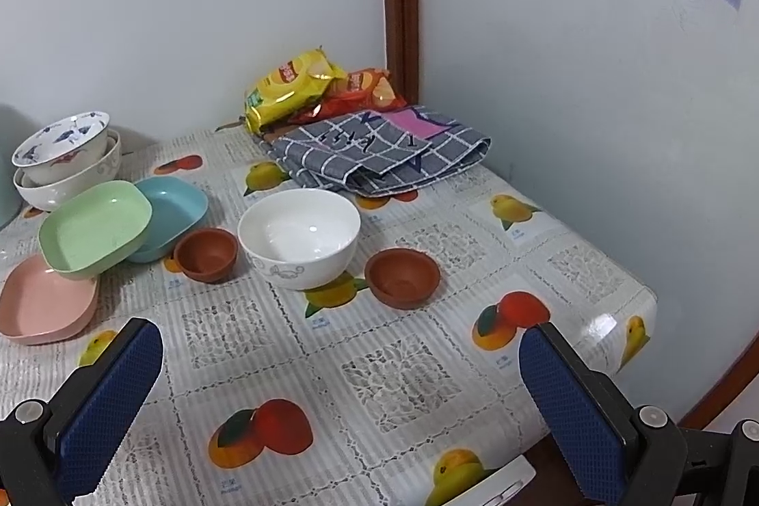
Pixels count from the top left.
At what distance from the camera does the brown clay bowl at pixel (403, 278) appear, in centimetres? 41.3 centimetres.
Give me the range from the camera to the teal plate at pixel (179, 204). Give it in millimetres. 536 millimetres.
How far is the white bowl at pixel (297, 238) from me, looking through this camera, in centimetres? 46.2 centimetres.
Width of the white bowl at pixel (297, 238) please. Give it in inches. 4.7 inches.
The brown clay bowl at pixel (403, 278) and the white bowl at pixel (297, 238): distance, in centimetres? 12.6 centimetres.
